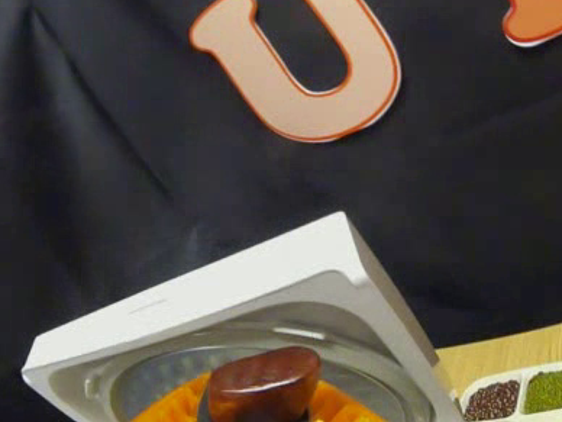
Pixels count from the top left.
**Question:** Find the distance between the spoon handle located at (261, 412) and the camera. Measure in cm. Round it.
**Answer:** 11

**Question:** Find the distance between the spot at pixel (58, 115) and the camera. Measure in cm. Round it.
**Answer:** 83

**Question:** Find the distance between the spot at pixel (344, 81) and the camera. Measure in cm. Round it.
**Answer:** 64

